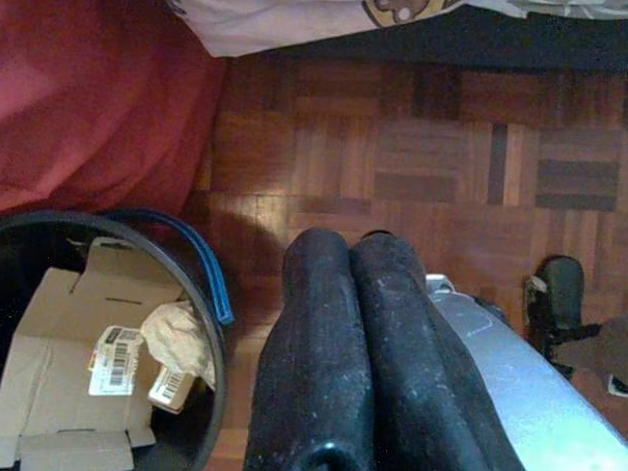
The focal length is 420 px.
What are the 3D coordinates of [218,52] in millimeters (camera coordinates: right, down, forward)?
(-101, -194, 439)

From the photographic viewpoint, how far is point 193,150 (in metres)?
0.584

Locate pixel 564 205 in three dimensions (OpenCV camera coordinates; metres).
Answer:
(0.394, -0.047, 0.651)

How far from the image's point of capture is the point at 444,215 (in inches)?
25.83

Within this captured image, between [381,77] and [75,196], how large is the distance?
465mm

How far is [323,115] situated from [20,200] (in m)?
0.428

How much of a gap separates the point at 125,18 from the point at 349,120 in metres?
0.350

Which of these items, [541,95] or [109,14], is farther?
[541,95]

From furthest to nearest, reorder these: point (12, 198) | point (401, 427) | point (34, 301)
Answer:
point (34, 301) → point (12, 198) → point (401, 427)

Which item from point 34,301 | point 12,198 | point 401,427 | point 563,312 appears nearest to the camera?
point 401,427

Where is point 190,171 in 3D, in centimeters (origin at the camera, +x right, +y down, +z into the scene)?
(-17.8, -9.1, 59.9)

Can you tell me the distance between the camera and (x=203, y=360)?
1.508 ft

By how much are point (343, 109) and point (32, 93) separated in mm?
435

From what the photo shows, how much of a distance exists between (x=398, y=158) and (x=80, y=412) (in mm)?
541

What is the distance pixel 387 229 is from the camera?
65.8cm

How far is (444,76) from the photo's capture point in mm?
647

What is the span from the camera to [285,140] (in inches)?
25.85

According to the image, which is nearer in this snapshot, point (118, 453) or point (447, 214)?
point (118, 453)

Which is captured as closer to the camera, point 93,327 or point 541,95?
point 93,327

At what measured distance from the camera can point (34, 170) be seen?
35.1cm

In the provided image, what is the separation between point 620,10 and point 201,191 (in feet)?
1.870

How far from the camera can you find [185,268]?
0.391 meters

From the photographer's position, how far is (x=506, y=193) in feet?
2.140
